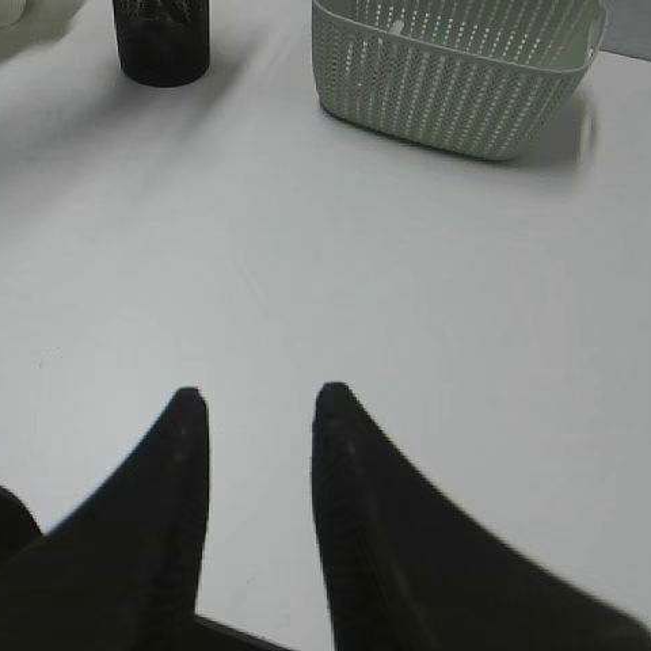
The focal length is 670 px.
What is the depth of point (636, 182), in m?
0.517
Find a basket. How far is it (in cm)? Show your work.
Location: (468, 77)
Opposite edges: (315, 80), (581, 80)
Size in the image = 581 − 315 = 266 px
Actual size ≈ 19.1 cm
Depth = focal length × actual size / size in the image = 670 × 19.1 / 266 = 48.1 cm
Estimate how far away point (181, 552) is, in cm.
8.5
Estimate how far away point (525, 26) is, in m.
0.559
